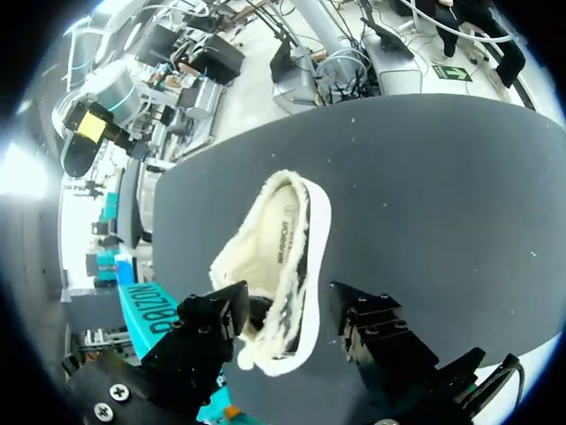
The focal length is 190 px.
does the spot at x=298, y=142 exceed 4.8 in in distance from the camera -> yes
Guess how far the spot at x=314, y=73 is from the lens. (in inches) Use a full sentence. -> From the lens, the spot at x=314, y=73 is about 27.2 in away.
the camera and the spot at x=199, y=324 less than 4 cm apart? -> no
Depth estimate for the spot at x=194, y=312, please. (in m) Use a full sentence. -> The estimated depth of the spot at x=194, y=312 from the camera is 0.071 m.
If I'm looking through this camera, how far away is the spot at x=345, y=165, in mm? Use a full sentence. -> The z-distance from the camera to the spot at x=345, y=165 is 211 mm.
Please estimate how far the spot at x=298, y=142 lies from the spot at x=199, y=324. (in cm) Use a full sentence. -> Measured point to point, the spot at x=298, y=142 and the spot at x=199, y=324 are 24.2 cm apart.
